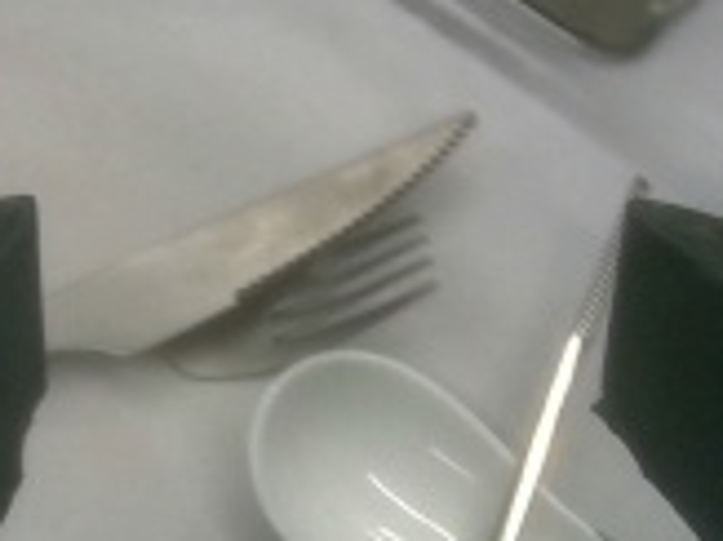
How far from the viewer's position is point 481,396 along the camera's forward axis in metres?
0.213

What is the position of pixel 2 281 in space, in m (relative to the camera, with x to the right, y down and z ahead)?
(-0.032, 0.001, 0.084)

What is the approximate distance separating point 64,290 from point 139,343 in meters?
0.021

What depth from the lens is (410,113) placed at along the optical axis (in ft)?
0.813

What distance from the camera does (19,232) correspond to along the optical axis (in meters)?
0.088

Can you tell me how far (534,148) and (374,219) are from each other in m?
0.046

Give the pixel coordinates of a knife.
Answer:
[255,250]

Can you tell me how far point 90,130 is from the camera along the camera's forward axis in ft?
0.782

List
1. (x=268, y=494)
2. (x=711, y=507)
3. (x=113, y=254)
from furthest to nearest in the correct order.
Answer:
1. (x=113, y=254)
2. (x=268, y=494)
3. (x=711, y=507)

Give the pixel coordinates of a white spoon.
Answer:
(388, 494)

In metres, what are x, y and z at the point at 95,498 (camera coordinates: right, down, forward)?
(-0.055, 0.047, 0.196)

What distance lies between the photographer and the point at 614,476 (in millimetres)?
207

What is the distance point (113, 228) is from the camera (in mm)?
226

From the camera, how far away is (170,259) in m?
0.207

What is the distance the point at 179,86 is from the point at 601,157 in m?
0.108

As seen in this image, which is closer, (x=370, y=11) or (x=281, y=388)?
(x=281, y=388)

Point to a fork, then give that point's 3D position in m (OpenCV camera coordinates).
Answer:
(321, 294), at (-0.010, 0.005, 0.218)

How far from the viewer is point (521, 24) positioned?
264mm

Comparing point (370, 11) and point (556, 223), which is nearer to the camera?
point (556, 223)

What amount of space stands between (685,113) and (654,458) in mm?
170
